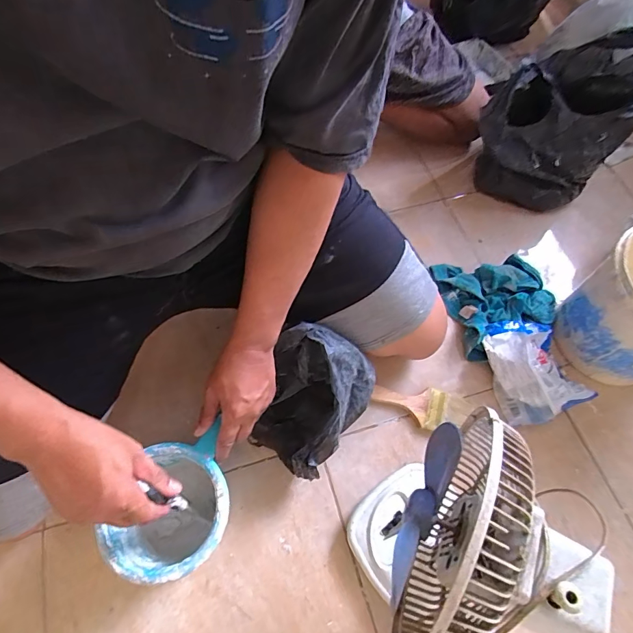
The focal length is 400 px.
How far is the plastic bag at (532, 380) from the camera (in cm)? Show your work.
Edges: (497, 323), (549, 421)
Actual span ≈ 17.2 cm
Span in pixels = √((549 - 497)² + (421 - 323)²) = 111 px
Distance from the camera = focal length · actual span / span in pixels = 400 · 17.2 / 111 = 62.0 cm
